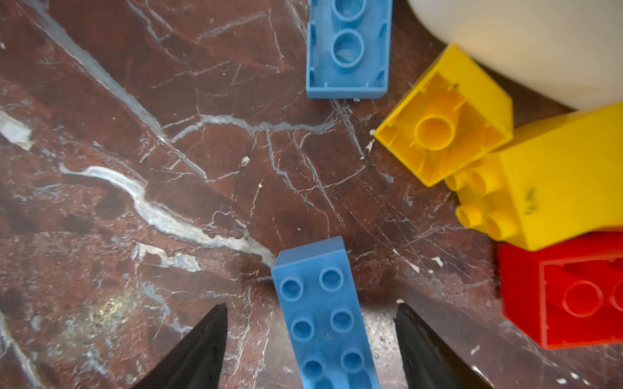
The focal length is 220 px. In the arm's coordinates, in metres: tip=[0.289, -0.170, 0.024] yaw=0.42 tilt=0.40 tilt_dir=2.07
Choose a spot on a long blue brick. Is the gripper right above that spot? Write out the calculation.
Long blue brick: pixel (323, 313)
Going straight down, the gripper lands at: (309, 316)
Offset right in the picture ≈ 0.006 m
Offset up in the picture ≈ 0.007 m
Picture right, in the arm's axes = (cos(yaw), sin(yaw)) = (cos(0.42), sin(0.42)) = (0.913, 0.408)
Picture up, in the arm's axes = (-sin(yaw), cos(yaw)) = (-0.408, 0.913)
Move = offset right × picture right + offset up × picture up = 0.006 × (0.913, 0.408) + 0.007 × (-0.408, 0.913) = (0.003, 0.009) m
New position = tip + move = (0.289, -0.170) + (0.003, 0.009) = (0.292, -0.161) m
Length of the move = √(0.003² + 0.009²) = 0.009 m
Lined up (within 0.02 m)? 0.009 < 0.02, so yes
